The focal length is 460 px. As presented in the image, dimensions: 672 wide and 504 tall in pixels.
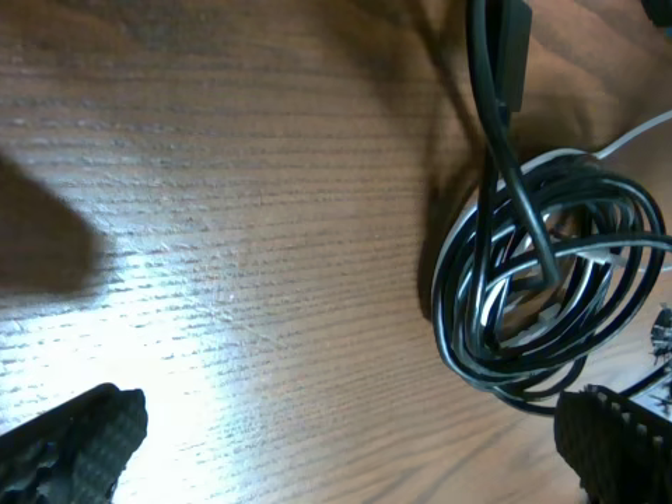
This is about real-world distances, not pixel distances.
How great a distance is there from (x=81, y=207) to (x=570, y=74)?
16.6 cm

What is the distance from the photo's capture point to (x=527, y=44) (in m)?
0.135

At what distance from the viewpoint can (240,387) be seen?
146mm

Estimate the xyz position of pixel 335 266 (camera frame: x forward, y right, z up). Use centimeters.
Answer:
(14.5, 0.0, -0.5)

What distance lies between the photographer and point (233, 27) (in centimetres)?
10.2

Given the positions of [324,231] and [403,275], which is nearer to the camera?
[324,231]

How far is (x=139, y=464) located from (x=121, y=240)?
0.241 feet

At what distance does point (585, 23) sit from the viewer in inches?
6.21

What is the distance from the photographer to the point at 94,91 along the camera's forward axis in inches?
3.72

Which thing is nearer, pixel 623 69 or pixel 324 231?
pixel 324 231

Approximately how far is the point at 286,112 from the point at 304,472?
0.139 m

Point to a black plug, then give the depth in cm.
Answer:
[504, 42], 12.5 cm

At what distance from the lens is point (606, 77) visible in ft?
0.578

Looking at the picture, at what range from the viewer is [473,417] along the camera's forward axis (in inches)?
9.21

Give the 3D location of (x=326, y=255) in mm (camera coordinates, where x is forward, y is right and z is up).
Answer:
(142, -3, -1)

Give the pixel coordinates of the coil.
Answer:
(553, 280)

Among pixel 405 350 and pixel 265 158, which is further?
pixel 405 350

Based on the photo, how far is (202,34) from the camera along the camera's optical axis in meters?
0.100

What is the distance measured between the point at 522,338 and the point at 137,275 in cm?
16.4
